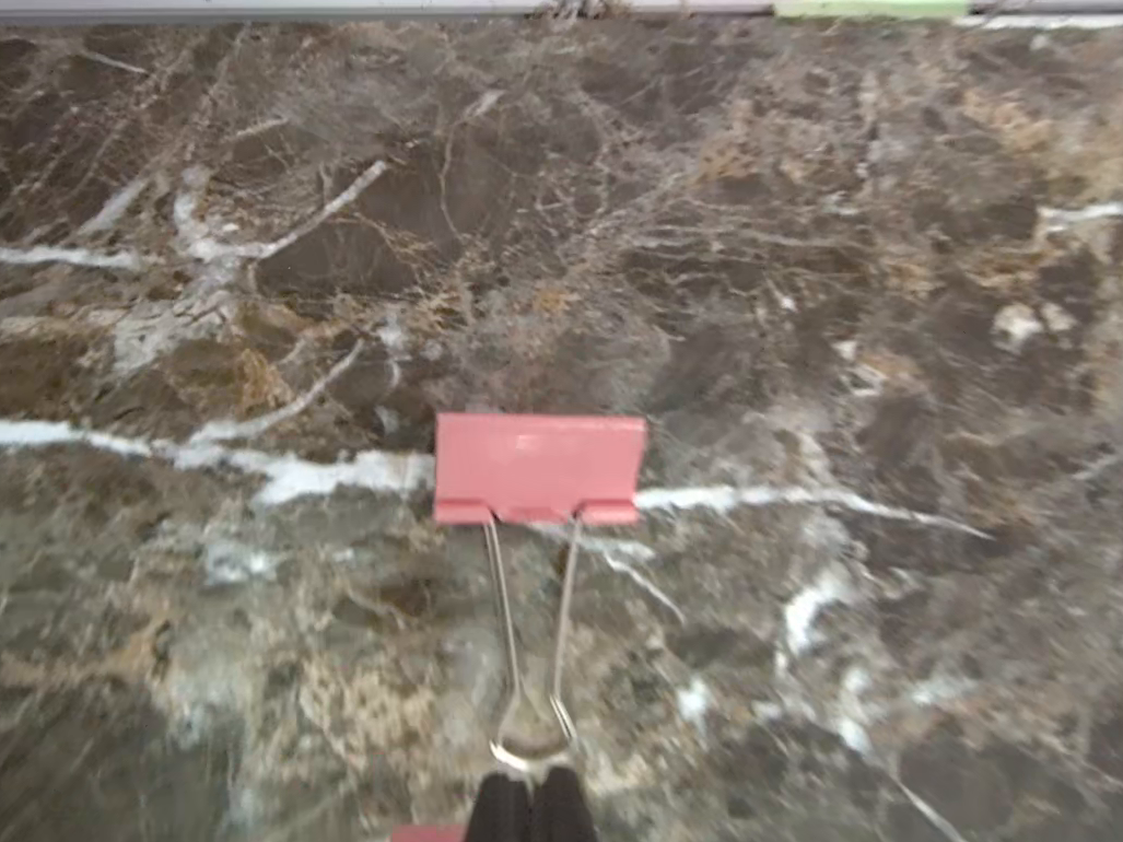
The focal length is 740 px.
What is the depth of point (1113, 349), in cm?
22.7
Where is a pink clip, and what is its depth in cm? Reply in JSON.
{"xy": [519, 466], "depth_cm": 17.7}
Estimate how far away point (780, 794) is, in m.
0.185
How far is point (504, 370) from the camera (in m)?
0.196
